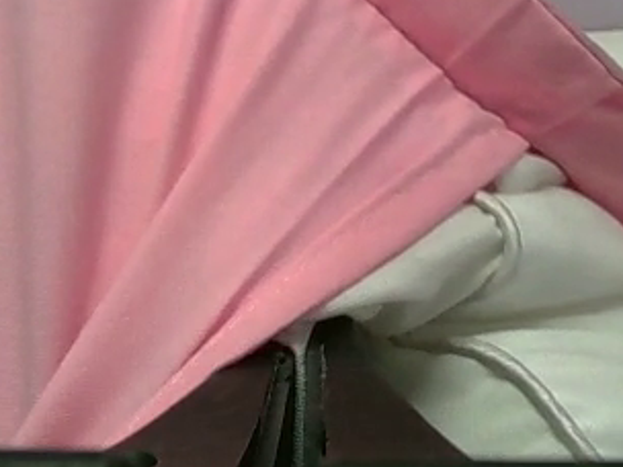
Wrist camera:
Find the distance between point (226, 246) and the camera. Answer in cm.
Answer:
Depth: 13.3 centimeters.
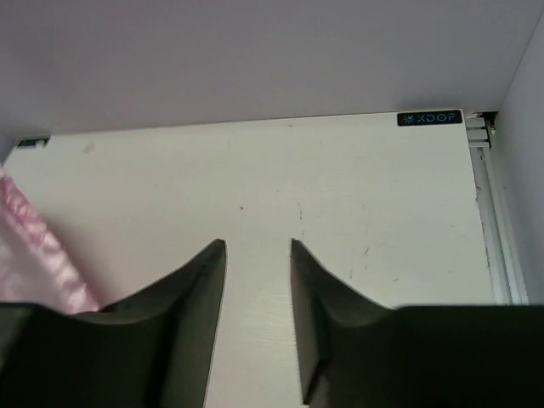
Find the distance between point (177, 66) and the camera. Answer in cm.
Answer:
Depth: 62.1 centimeters.
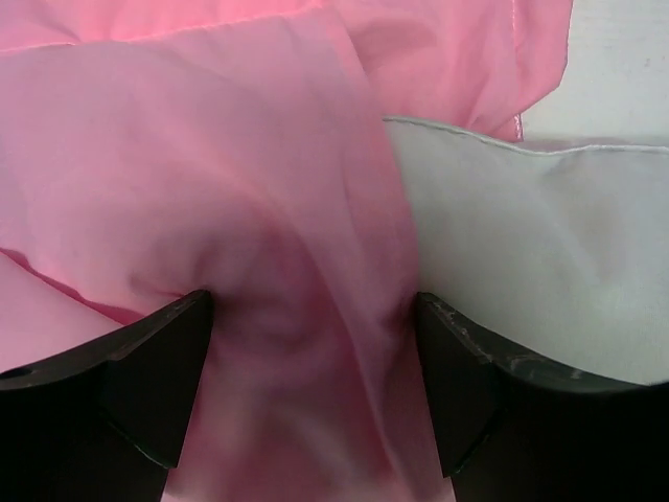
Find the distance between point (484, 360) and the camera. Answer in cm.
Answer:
Depth: 8.4 centimeters.
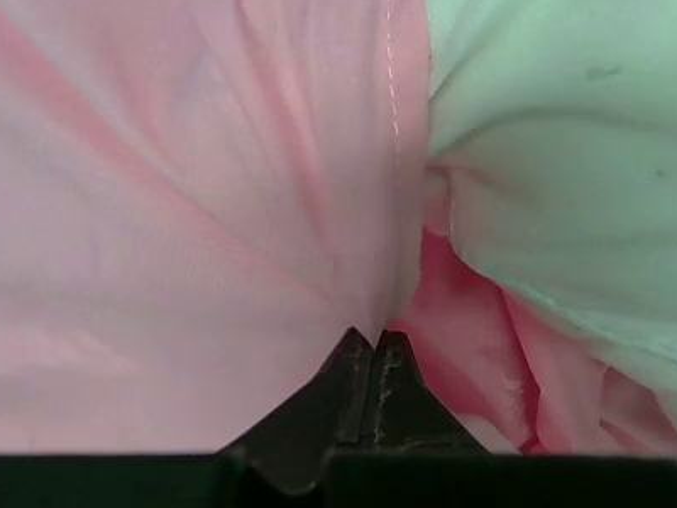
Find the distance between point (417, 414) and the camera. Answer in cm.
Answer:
Depth: 9.4 centimeters.
